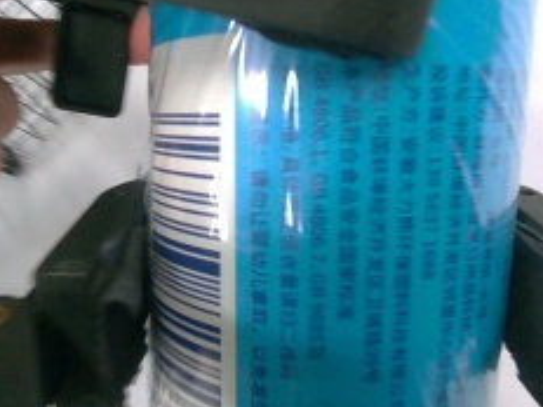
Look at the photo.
Say the depth of the spot at pixel (125, 358). I need it in centimeters. Format: JSON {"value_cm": 7.6}
Give the depth of the spot at pixel (379, 212) relative to the camera. I need it in centimeters. Format: JSON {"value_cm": 6.3}
Find the distance between the spot at pixel (142, 337) and the camera. I need it in centimeters. Format: JSON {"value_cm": 8.2}
Tell me the distance from the viewpoint to the tube at (360, 255). I need it in centimeters. Format: JSON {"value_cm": 6.4}
What's the depth to the spot at pixel (497, 184)? I need it in centimeters. Format: JSON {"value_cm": 6.9}
